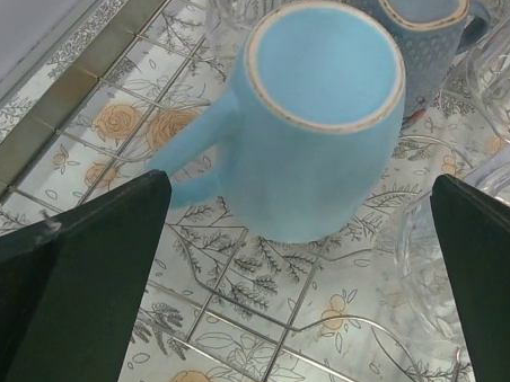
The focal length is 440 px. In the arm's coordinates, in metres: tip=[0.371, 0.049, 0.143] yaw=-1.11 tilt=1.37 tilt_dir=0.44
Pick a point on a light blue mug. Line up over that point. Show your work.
Light blue mug: pixel (305, 118)
Going straight down, the gripper lands at: (284, 218)
Offset right in the picture ≈ 0.001 m
Offset up in the picture ≈ 0.017 m
Picture right, in the arm's axes = (cos(yaw), sin(yaw)) = (cos(-1.11), sin(-1.11)) = (0.445, -0.896)
Picture up, in the arm's axes = (-sin(yaw), cos(yaw)) = (0.896, 0.445)
Move = offset right × picture right + offset up × picture up = 0.001 × (0.445, -0.896) + 0.017 × (0.896, 0.445) = (0.016, 0.007) m
Target = tip + move = (0.371, 0.049) + (0.016, 0.007) = (0.387, 0.056) m
Distance to move = √(0.016² + 0.007²) = 0.017 m
Lined up to begin with (within 0.02 m)? 0.017 < 0.02, so yes
